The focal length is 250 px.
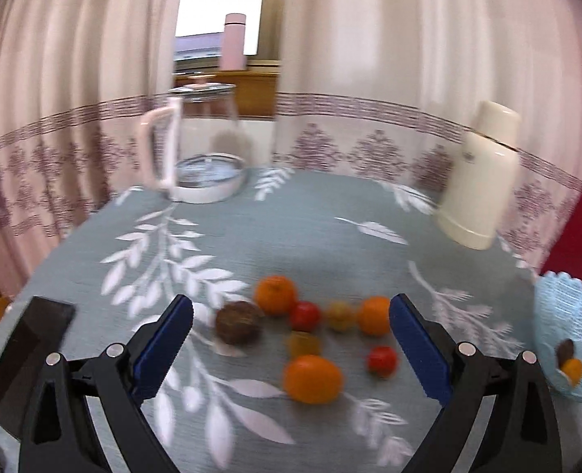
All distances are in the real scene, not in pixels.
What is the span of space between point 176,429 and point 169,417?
0.011 meters

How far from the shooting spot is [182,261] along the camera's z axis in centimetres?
27.2

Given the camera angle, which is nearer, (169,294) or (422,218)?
(169,294)

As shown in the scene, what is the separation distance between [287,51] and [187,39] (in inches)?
15.88

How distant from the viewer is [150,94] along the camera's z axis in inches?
18.60

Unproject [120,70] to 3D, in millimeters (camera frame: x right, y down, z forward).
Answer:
(-411, -394, 402)

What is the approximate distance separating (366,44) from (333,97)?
0.497 feet

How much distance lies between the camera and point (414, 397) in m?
0.159

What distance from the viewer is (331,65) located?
44.8 cm

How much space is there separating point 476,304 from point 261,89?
0.588 metres

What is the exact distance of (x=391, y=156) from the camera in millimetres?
536

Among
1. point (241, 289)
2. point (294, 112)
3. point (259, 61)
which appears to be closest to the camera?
point (241, 289)

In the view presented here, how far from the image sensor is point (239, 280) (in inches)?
10.22

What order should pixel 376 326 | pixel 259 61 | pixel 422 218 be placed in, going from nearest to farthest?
pixel 376 326
pixel 422 218
pixel 259 61

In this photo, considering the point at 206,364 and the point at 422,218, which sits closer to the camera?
the point at 206,364

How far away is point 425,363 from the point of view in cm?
7.1

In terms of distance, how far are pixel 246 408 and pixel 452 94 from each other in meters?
0.700

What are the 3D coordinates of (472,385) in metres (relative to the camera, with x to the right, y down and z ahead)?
(0.051, 0.043, 0.048)

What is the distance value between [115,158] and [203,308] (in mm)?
552

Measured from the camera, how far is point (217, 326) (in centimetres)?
19.4

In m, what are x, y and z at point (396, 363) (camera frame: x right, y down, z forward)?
(0.085, 0.103, 0.173)

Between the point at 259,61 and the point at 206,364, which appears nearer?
the point at 206,364

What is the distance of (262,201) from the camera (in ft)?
1.339
